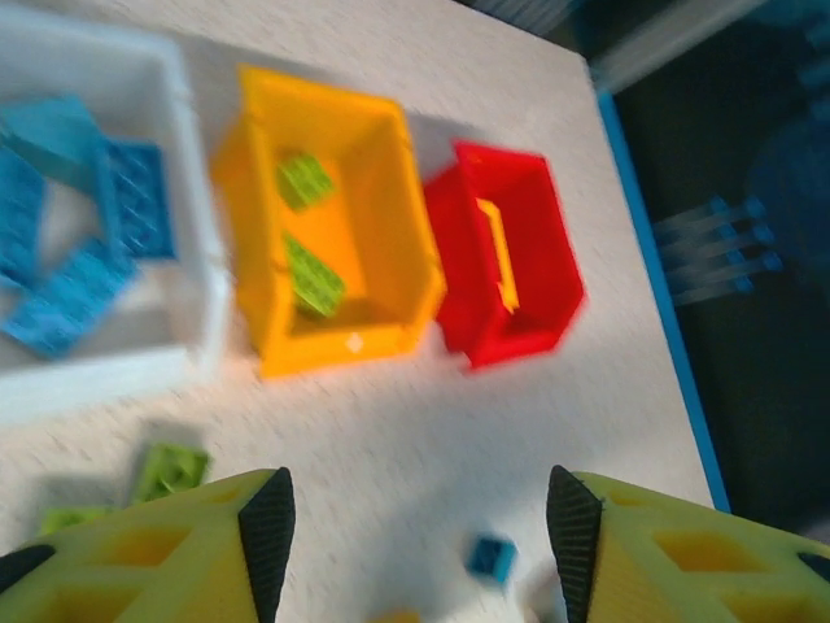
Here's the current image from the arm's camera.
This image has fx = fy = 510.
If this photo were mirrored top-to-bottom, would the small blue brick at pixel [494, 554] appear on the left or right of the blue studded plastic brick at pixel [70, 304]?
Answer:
right
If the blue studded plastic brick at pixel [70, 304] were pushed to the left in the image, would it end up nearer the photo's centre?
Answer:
no
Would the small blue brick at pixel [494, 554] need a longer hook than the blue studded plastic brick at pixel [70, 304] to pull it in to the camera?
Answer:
yes
